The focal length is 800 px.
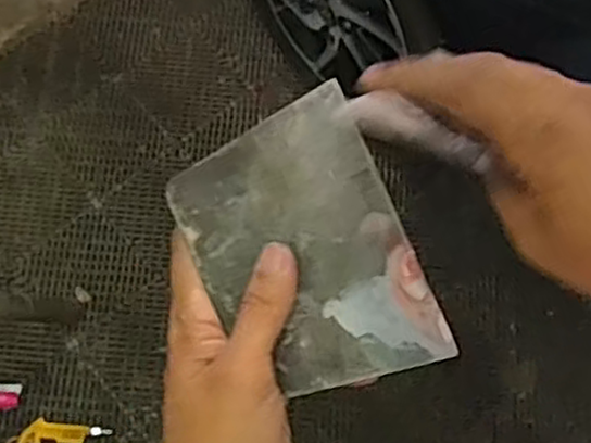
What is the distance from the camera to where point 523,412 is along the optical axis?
1.473 metres

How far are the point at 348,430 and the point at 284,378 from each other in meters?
1.126

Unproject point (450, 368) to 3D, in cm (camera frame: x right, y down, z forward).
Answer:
(29.2, 27.8, 149.3)

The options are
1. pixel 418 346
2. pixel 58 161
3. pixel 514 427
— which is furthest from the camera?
pixel 58 161

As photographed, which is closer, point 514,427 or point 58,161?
point 514,427

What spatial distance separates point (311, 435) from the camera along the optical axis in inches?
56.66

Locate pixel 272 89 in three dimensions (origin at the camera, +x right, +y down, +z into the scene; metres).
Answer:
(-0.048, -0.275, 1.689)

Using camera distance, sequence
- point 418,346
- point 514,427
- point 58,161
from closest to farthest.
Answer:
point 418,346 → point 514,427 → point 58,161

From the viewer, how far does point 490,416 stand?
1.475 metres

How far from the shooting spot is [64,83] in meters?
1.705

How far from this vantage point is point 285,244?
0.378m

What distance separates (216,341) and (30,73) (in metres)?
1.483

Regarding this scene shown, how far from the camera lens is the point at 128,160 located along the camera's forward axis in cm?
164.6

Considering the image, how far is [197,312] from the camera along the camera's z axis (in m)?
0.374

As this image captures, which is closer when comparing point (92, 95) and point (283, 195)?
point (283, 195)

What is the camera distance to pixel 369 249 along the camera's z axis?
0.391 metres

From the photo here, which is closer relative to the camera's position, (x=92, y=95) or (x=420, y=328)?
(x=420, y=328)

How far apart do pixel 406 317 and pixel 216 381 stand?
0.328ft

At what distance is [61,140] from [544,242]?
143.2 centimetres

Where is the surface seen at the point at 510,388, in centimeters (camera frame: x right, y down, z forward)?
(40.2, 31.3, 148.3)

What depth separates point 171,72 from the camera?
5.673 feet

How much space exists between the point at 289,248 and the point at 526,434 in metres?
1.224

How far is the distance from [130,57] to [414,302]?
146.4 cm
